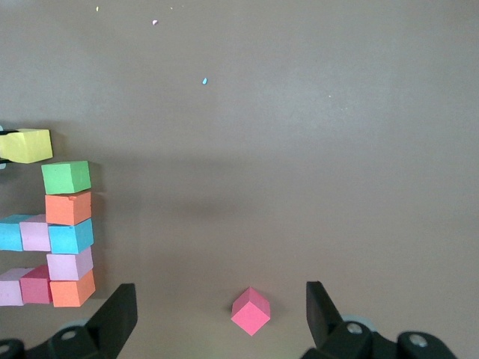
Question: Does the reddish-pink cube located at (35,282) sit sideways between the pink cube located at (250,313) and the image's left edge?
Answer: Yes

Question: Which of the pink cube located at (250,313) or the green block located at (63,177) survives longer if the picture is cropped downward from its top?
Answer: The pink cube

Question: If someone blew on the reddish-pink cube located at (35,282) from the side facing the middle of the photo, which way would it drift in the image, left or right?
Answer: Left

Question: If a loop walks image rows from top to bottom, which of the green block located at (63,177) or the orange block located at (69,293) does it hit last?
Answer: The orange block

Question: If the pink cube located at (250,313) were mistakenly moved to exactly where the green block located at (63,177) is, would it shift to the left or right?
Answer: Left

